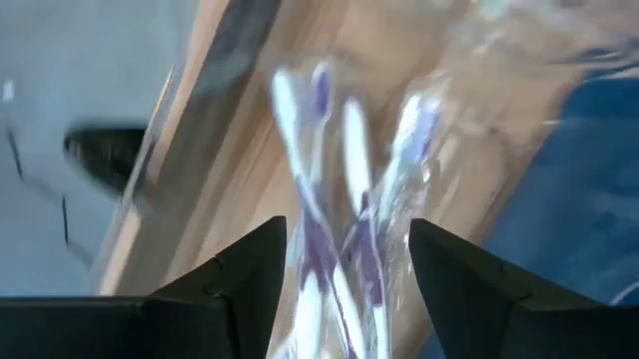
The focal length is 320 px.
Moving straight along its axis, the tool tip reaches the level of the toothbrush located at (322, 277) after 52 mm.
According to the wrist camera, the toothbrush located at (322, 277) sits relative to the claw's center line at 54 mm down.
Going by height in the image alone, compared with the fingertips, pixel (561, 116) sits higher.
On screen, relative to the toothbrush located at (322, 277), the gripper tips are higher.
